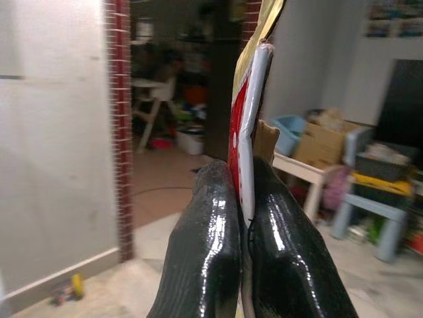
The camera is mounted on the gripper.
viewer distance to the carton at column 251, row 107 ... 0.064 meters
depth margin point column 33, row 62 over point column 282, row 189 ... 0.754 meters
point column 51, row 226 distance from lens ... 0.963 meters
